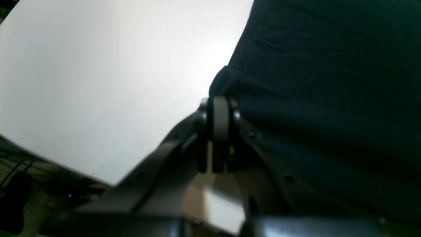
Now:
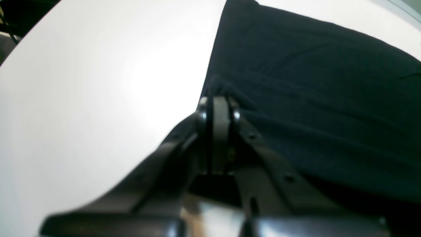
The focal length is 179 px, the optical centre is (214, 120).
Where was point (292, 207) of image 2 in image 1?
on the gripper
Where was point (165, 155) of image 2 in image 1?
on the gripper
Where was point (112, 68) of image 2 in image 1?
out of view
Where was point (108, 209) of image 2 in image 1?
on the gripper
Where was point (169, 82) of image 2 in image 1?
out of view
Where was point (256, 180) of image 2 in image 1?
on the gripper
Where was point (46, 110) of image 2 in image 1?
out of view
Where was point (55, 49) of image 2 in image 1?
out of view
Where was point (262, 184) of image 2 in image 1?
on the gripper
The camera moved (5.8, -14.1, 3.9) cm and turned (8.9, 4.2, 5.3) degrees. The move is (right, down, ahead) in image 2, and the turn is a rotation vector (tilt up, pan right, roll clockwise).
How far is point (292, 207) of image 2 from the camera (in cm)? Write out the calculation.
In image 1: it moves with the camera, so can't triangulate
Estimated depth ≈ 5.1 cm
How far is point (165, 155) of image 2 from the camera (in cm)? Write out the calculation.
In image 1: it moves with the camera, so can't triangulate
Estimated depth ≈ 7.2 cm
